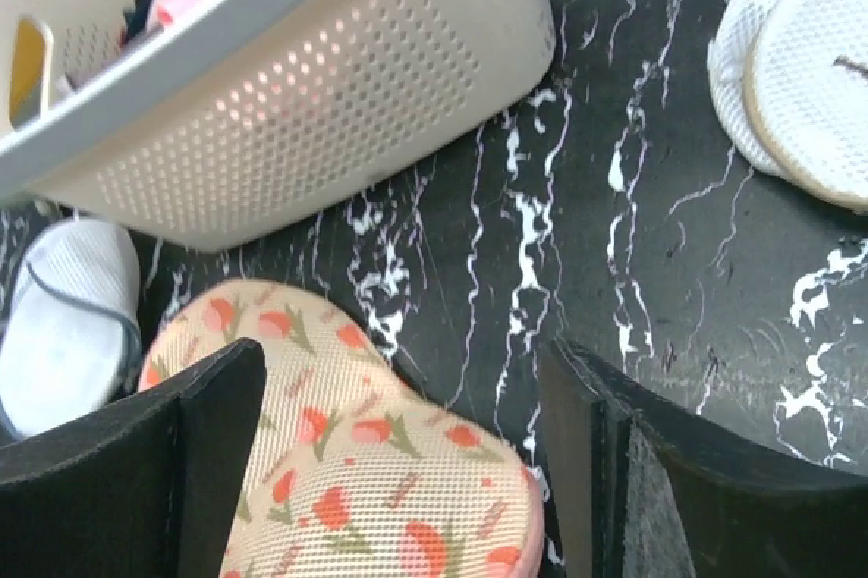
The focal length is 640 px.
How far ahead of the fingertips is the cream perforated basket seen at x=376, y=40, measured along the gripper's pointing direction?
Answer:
About 22.4 centimetres.
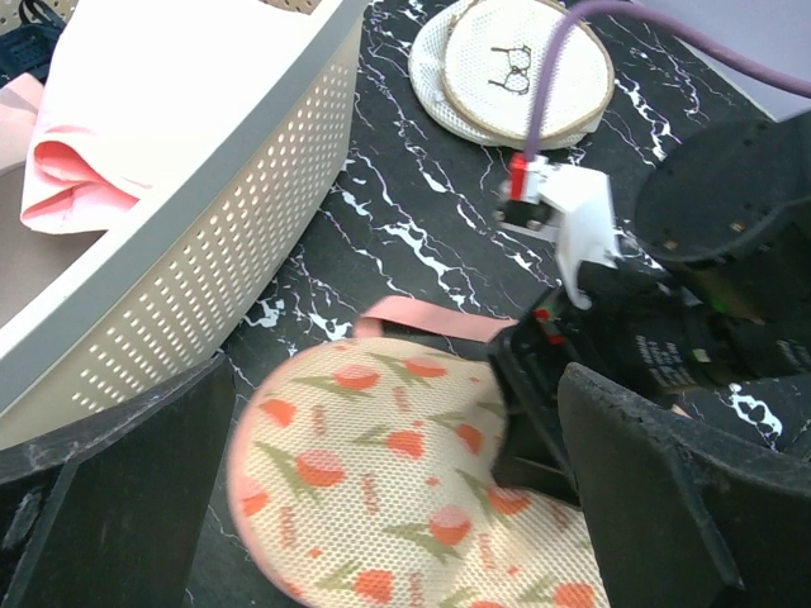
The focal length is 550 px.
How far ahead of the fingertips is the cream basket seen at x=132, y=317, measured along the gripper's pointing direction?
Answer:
About 7.7 centimetres.
